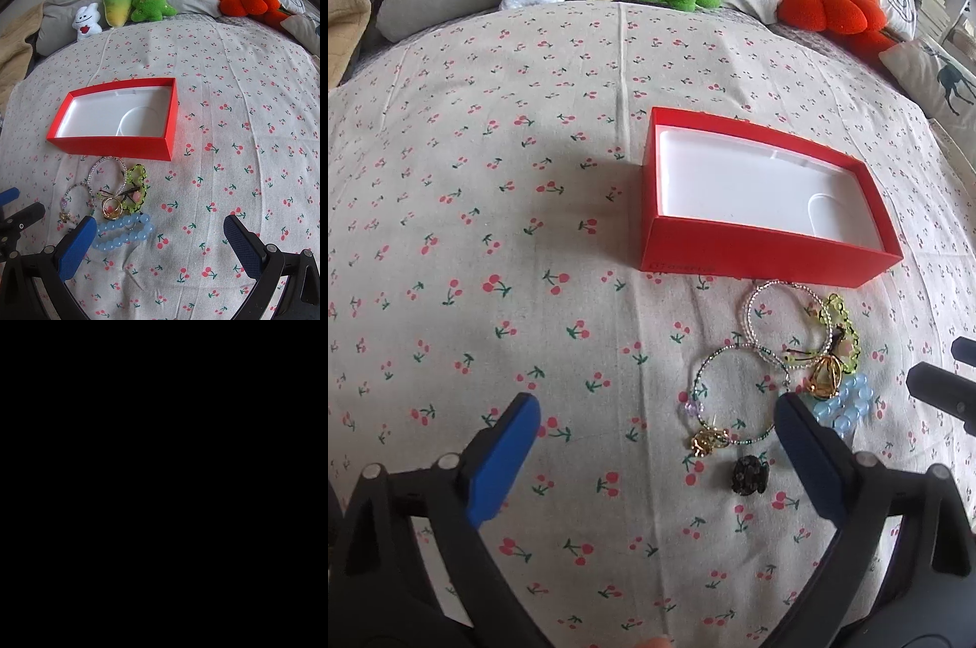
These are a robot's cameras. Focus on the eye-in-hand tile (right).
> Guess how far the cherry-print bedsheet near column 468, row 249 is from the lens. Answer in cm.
16.3 cm.
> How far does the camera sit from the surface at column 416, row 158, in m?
0.178 m, roughly.
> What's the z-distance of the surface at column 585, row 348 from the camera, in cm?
That's 16.0 cm.
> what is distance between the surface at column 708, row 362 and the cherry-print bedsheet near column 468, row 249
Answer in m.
I'd say 0.162 m.
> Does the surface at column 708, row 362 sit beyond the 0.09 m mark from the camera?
Yes
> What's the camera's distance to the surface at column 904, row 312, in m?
Its depth is about 0.207 m.
